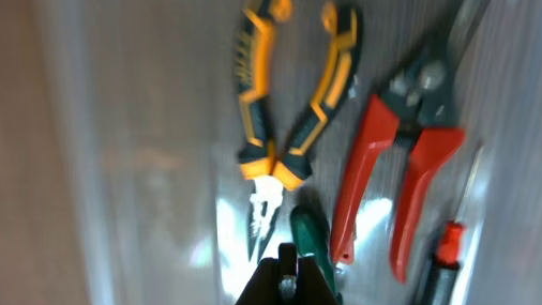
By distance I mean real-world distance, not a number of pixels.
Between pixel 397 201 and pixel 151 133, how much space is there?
15.7 centimetres

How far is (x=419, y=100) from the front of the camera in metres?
0.172

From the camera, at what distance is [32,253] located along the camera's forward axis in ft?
0.919

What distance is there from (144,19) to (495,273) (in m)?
0.257

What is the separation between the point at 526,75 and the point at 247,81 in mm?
143

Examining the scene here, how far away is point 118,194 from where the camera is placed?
0.244 m

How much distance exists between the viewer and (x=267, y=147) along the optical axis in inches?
7.58

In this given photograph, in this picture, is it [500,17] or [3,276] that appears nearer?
[500,17]

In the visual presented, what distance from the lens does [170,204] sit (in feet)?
0.779

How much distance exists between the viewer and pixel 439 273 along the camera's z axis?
197 mm

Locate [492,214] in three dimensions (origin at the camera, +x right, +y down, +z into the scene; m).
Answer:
(0.127, 0.036, 0.192)

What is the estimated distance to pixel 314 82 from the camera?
0.191 m

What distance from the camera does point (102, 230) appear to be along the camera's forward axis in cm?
25.7

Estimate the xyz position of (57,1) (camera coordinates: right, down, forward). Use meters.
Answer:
(-0.125, -0.089, 0.210)

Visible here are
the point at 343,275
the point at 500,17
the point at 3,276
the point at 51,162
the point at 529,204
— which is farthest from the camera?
the point at 3,276

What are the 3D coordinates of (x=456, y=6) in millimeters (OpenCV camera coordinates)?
(91, -71, 164)

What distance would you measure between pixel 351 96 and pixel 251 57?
0.193ft

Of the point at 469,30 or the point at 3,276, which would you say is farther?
the point at 3,276

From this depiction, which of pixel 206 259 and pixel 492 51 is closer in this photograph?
pixel 492 51

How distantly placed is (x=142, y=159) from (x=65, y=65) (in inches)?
2.92

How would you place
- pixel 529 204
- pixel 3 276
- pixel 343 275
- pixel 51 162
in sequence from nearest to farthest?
pixel 529 204
pixel 343 275
pixel 51 162
pixel 3 276

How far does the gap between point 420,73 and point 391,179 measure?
0.210ft

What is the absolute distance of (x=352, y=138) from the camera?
0.196m
